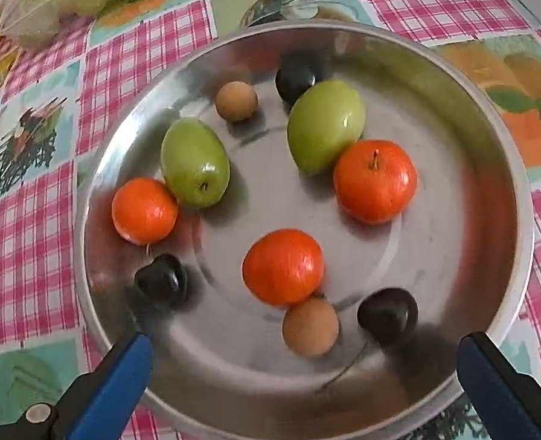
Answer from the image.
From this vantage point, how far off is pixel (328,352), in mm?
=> Roughly 169mm.
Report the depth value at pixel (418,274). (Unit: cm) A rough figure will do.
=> I'd estimate 17cm.
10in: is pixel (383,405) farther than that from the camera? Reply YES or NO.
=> NO
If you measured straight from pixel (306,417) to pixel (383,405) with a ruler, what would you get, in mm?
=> Just about 35mm.
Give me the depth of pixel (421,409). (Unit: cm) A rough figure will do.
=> Looks like 12cm.
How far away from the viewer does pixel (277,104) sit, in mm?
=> Its depth is about 225mm.
